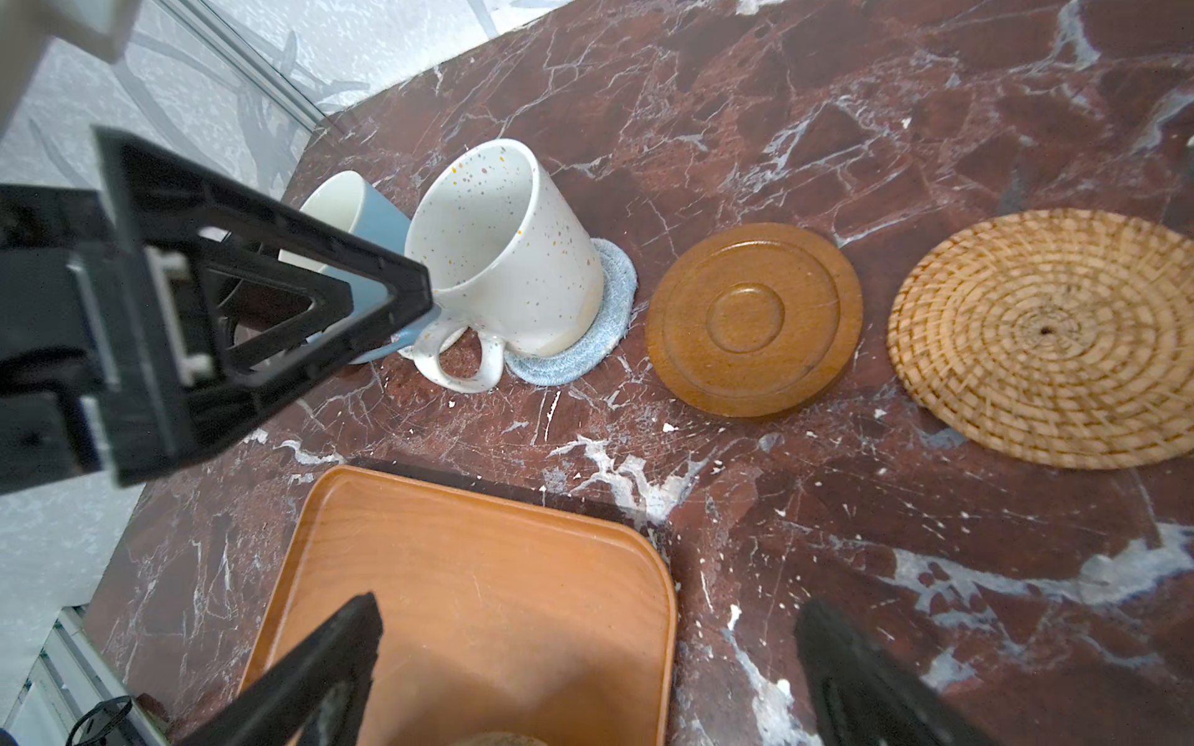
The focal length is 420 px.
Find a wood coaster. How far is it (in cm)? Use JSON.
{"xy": [756, 304], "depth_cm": 23.1}
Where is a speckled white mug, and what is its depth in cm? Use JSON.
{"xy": [470, 226], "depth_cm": 26.6}
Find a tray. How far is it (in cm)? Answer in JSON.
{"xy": [528, 599], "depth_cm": 23.8}
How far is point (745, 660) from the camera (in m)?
0.185
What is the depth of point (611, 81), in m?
0.365
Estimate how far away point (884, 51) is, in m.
0.254
